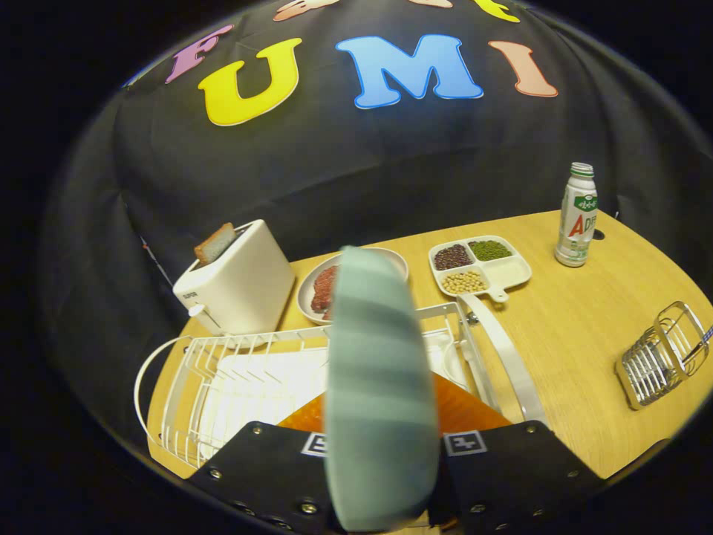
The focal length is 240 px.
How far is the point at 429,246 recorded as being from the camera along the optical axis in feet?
1.604

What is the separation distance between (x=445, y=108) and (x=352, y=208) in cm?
39.8

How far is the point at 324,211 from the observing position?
62.0cm

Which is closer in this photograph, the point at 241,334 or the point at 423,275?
the point at 241,334

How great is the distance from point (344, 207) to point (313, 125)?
0.874 feet

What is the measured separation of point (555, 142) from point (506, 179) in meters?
0.251

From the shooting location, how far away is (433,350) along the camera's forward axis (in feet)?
0.860

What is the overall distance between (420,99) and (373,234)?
0.441 m

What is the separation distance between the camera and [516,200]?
582 millimetres

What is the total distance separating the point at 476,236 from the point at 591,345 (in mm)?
347

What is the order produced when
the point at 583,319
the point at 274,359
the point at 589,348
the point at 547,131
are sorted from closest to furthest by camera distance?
the point at 589,348 → the point at 583,319 → the point at 274,359 → the point at 547,131

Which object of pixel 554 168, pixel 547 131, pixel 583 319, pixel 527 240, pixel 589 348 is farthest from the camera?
pixel 554 168

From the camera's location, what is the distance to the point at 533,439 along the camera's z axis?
4.3 centimetres

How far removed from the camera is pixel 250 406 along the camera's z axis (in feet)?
0.831

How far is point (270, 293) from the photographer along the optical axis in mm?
388

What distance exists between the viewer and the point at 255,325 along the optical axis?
0.337 meters

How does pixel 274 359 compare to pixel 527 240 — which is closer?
pixel 274 359

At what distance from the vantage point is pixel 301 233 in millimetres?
654

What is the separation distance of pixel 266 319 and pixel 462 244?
37.5cm

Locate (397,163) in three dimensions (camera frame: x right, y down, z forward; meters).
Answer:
(0.093, -0.300, 0.551)

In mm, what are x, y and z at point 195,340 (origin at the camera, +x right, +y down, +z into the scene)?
(-258, 123, 302)

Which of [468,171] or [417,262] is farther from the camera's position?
[468,171]

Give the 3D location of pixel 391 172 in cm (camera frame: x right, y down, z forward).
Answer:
(7.8, -27.3, 56.5)
